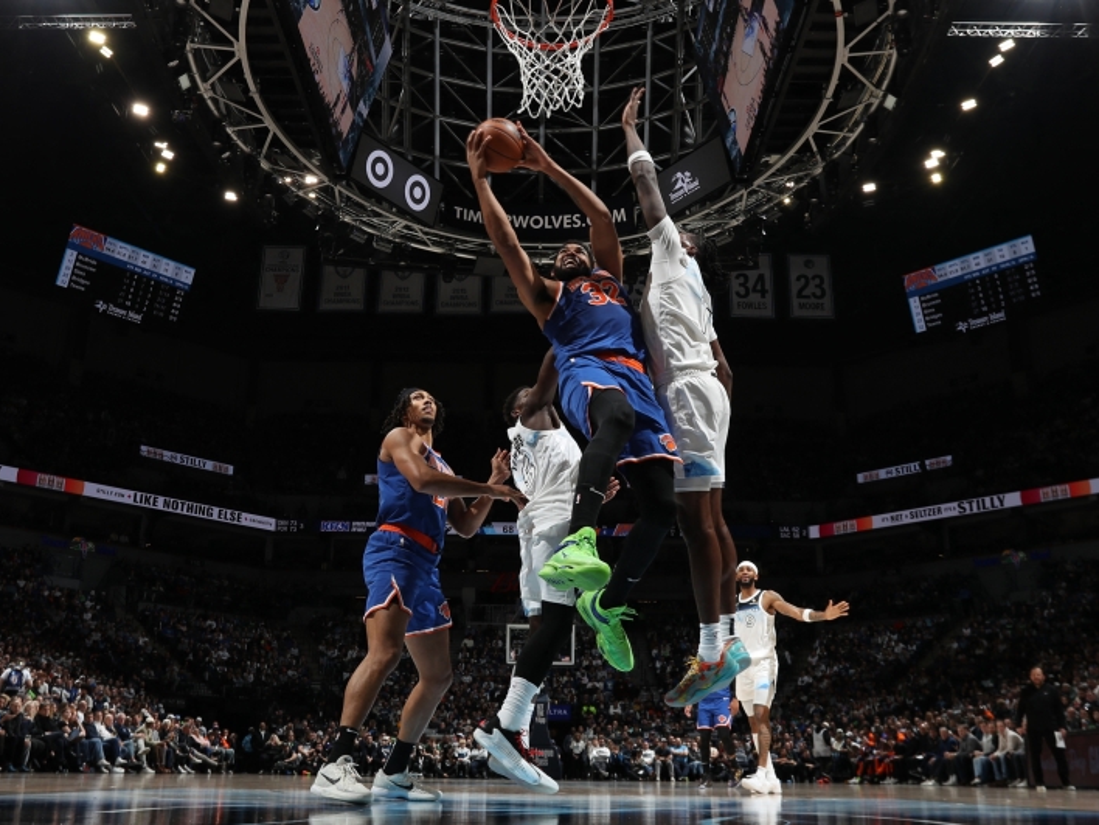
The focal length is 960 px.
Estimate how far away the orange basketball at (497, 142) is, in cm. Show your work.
Edge pixels: (500, 118), (500, 173)
True size ≈ 24.6 cm
Apparent size = 173 - 118 = 55 px
Depth = focal length · true size / apparent size = 960 · 24.6 / 55 = 429.4 cm
